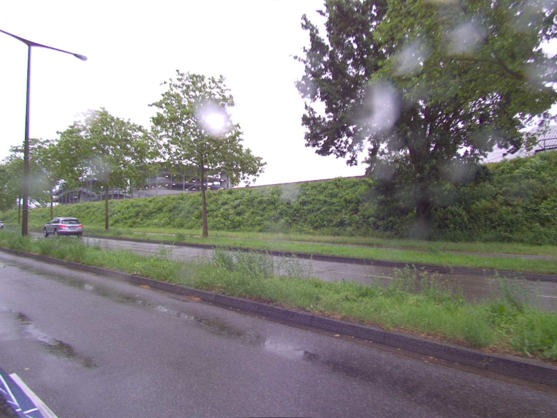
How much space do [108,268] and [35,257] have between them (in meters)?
5.76

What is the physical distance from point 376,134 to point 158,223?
119 ft

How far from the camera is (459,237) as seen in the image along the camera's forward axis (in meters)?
21.7

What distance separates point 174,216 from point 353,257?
38901mm

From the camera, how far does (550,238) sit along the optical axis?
1870cm

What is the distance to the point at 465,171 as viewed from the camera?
22.9 meters

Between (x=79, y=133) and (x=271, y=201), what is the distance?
63.5 ft

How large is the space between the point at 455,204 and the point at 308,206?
13.6m

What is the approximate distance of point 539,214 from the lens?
21104 millimetres

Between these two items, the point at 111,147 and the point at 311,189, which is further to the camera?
the point at 311,189

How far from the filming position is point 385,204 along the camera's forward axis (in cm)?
2527

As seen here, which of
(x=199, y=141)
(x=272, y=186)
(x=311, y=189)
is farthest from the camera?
(x=272, y=186)

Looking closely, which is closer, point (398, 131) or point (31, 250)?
point (31, 250)

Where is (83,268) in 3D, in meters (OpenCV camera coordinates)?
(-5.38, 1.58, 9.58)

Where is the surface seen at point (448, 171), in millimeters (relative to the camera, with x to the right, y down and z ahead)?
(11191, -2366, 22816)

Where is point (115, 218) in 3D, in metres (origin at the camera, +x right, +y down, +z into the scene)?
(-26.53, 1.55, 56.59)

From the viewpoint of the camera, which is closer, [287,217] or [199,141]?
[199,141]

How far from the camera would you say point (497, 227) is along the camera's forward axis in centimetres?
2183

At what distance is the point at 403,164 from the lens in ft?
79.9

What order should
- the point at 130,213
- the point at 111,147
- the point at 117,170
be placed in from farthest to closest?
the point at 130,213 > the point at 111,147 > the point at 117,170

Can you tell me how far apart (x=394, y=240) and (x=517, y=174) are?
9984 mm

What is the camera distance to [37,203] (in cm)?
5588

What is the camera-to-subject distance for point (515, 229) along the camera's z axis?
68.0 feet
